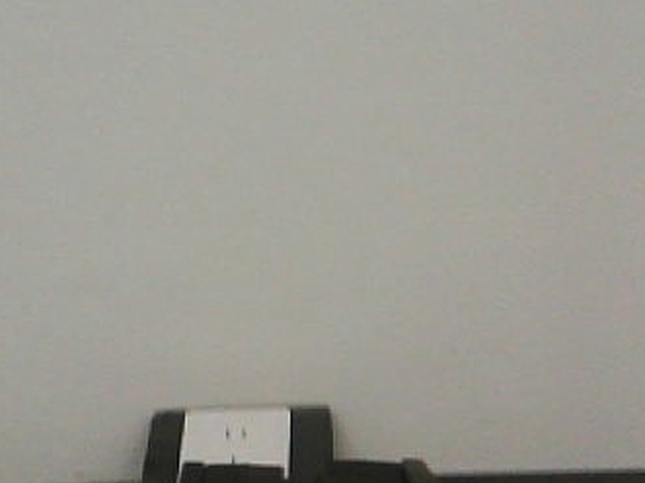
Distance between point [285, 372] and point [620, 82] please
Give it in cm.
About 35.2 centimetres.
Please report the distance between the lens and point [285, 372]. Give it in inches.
About 31.9 inches.
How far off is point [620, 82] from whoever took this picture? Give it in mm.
About 742 millimetres.
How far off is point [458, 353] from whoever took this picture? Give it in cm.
About 79.9 centimetres.
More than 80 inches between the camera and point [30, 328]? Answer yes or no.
No.
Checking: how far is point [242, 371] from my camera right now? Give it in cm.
About 81.1 centimetres.
